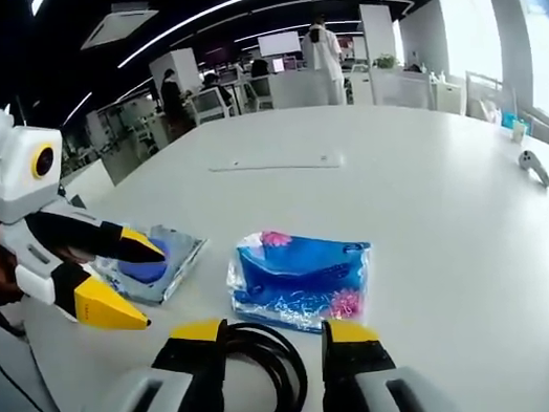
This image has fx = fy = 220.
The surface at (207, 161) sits 0.571 metres from the camera.
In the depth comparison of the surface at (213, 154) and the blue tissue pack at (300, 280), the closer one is the blue tissue pack at (300, 280).
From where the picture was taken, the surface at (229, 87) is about 3.155 metres away.
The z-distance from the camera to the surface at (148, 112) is 4.419 metres.
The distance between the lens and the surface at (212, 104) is 2.661 metres.
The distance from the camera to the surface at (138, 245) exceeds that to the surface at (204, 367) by 0.103 metres.
